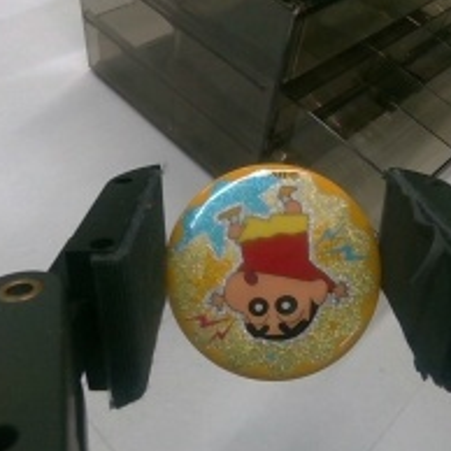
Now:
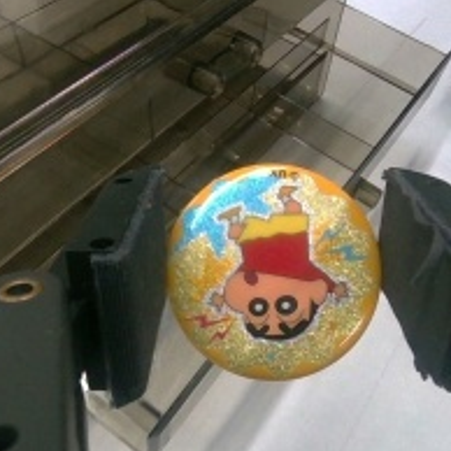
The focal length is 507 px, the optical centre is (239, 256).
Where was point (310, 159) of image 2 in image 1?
out of view
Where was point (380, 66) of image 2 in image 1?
out of view
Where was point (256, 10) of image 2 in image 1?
out of view
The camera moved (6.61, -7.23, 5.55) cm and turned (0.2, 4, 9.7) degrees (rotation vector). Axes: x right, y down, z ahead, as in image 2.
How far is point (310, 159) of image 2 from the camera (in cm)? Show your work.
Match in image 1: out of view, so can't triangulate
Depth by eye: about 27.5 cm
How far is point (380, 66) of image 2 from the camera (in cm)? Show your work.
Match in image 1: out of view, so can't triangulate
Depth by eye: about 26.7 cm
